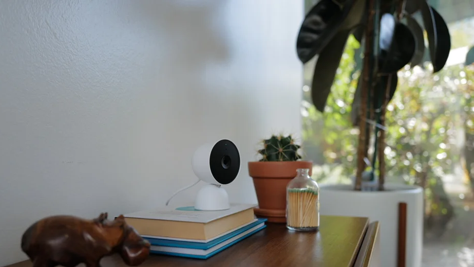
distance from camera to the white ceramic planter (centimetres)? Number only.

132.5

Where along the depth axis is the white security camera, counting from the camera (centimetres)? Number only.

76.2

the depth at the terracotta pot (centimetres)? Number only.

95.7

